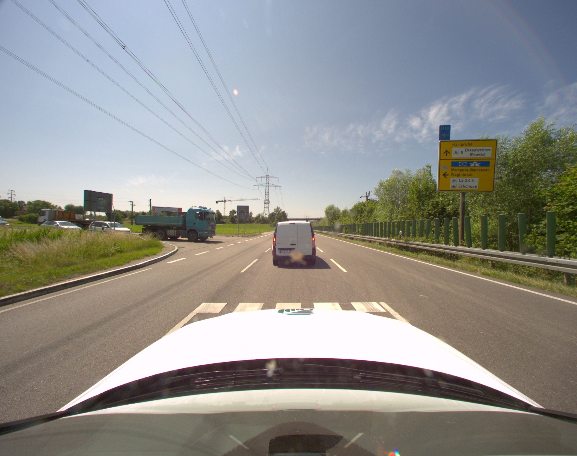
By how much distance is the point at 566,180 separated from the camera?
345 inches

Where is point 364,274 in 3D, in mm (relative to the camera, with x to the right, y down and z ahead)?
(2290, 1493, 6892)

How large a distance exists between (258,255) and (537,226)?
12.9 metres

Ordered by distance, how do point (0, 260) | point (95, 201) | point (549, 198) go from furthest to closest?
point (95, 201), point (549, 198), point (0, 260)

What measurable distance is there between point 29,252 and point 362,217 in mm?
28489

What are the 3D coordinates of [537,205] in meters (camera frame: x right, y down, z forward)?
(11.51, -1.00, 10.14)

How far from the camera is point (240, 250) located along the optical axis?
14451 millimetres

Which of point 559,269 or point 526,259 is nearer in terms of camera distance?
point 559,269

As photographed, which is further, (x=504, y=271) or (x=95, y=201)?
(x=95, y=201)

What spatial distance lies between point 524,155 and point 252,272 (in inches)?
531

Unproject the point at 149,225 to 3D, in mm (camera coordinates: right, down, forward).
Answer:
(-14364, -144, 21662)

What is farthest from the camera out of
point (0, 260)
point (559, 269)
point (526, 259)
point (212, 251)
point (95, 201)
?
point (95, 201)

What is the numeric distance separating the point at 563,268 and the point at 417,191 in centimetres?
1190

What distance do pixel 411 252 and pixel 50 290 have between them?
14.7m

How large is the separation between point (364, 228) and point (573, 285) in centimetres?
1591

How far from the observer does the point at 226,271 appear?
7.40 m

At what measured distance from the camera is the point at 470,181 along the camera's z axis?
10.5 metres

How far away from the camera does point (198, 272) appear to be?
7.43 meters

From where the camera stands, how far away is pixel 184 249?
49.1ft

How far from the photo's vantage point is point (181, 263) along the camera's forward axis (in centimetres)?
948

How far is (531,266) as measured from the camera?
20.4ft

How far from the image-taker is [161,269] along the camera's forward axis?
8.12 m

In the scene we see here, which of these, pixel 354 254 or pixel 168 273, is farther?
pixel 354 254
